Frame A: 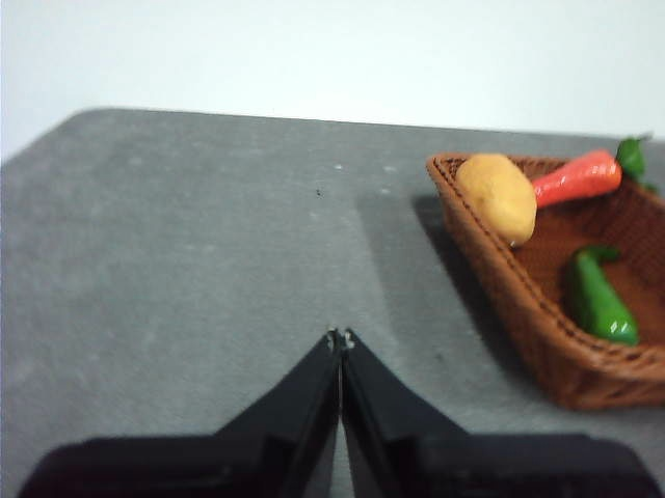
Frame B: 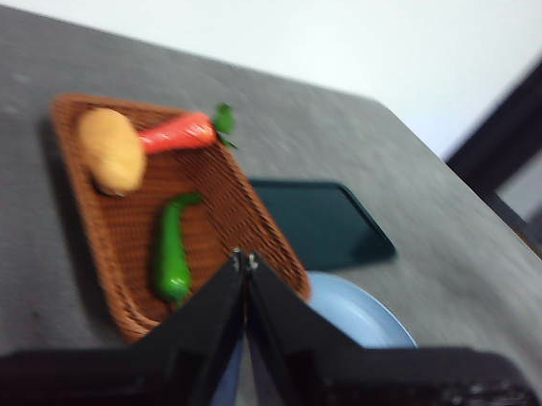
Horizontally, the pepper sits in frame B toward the left.
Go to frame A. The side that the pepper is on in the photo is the right.
